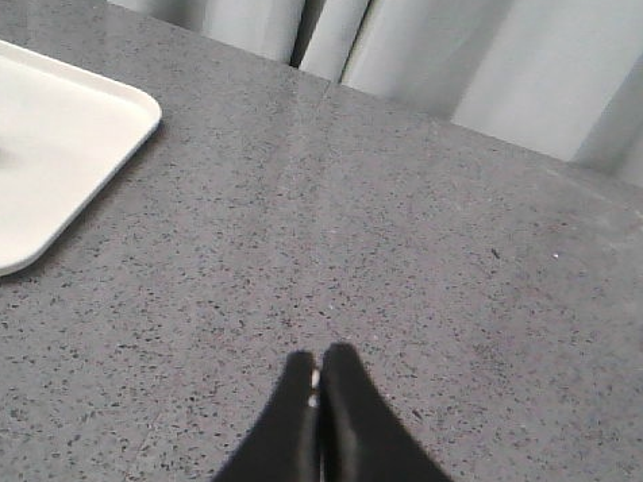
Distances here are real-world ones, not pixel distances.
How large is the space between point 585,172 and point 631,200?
0.157ft

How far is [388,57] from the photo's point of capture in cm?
62.1

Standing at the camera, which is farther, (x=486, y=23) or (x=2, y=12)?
(x=486, y=23)

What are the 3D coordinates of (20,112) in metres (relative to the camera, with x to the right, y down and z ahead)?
(-0.207, -0.088, 0.456)

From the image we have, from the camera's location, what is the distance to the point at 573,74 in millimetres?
608

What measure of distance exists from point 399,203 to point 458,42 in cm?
21.2

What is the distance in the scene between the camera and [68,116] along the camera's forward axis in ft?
1.535

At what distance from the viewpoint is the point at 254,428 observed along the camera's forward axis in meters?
0.088

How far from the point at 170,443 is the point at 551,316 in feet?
0.882

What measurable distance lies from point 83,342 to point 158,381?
1.68 inches

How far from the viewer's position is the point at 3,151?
0.419 metres

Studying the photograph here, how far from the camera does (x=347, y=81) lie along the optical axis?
0.641 m

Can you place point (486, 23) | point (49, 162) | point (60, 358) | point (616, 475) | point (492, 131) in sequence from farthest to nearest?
point (492, 131)
point (486, 23)
point (49, 162)
point (616, 475)
point (60, 358)

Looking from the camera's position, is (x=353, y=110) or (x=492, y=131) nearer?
(x=353, y=110)

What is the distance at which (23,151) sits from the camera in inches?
16.71

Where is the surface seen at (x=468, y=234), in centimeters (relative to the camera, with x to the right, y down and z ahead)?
(10.9, -0.5, 49.8)

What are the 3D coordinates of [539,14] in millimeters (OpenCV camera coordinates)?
(197, -205, 599)

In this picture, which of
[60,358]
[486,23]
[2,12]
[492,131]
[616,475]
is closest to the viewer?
[60,358]

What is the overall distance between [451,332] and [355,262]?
0.075 m

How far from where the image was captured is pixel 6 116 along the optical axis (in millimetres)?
448

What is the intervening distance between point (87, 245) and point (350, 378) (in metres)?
0.312

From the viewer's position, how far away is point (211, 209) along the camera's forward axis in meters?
0.436

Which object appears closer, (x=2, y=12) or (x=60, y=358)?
(x=60, y=358)
